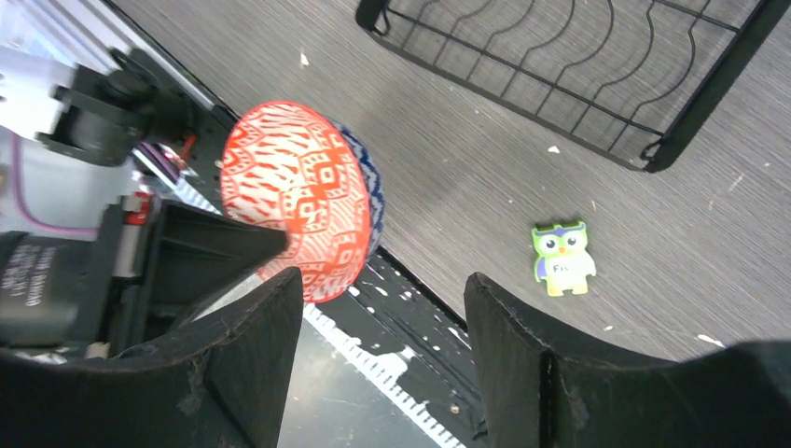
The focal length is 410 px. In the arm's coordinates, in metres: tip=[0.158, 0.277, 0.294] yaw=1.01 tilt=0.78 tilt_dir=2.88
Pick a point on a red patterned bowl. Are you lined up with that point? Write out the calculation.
Red patterned bowl: pixel (292, 182)
Going straight down, the gripper lands at: (463, 211)
Gap right in the picture ≈ -0.093 m
Gap up in the picture ≈ 0.032 m
Picture right, in the arm's axes = (cos(yaw), sin(yaw)) = (cos(1.01), sin(1.01)) = (0.532, 0.847)
Picture up, in the arm's axes = (-sin(yaw), cos(yaw)) = (-0.847, 0.532)
Move = gap right * picture right + gap up * picture up = -0.093 * (0.532, 0.847) + 0.032 * (-0.847, 0.532) = (-0.077, -0.062) m
Goal = tip + move = (0.158, 0.277) + (-0.077, -0.062) = (0.081, 0.215) m
Distance to move = sqrt((-0.077)^2 + (-0.062)^2) = 0.099 m
Lined up (within 0.02 m)? 0.099 >= 0.02, so no
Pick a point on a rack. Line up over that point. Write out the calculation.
Rack: pixel (617, 70)
Going straight down, the gripper lands at: (463, 211)
Gap right in the picture ≈ 0.134 m
Gap up in the picture ≈ 0.130 m
Picture right, in the arm's axes = (cos(yaw), sin(yaw)) = (cos(1.01), sin(1.01)) = (0.532, 0.847)
Picture up, in the arm's axes = (-sin(yaw), cos(yaw)) = (-0.847, 0.532)
Move = gap right * picture right + gap up * picture up = 0.134 * (0.532, 0.847) + 0.130 * (-0.847, 0.532) = (-0.039, 0.183) m
Goal = tip + move = (0.158, 0.277) + (-0.039, 0.183) = (0.119, 0.460) m
Distance to move = sqrt((-0.039)^2 + 0.183^2) = 0.187 m
Lined up before moving (within 0.02 m)? 0.187 >= 0.02, so no
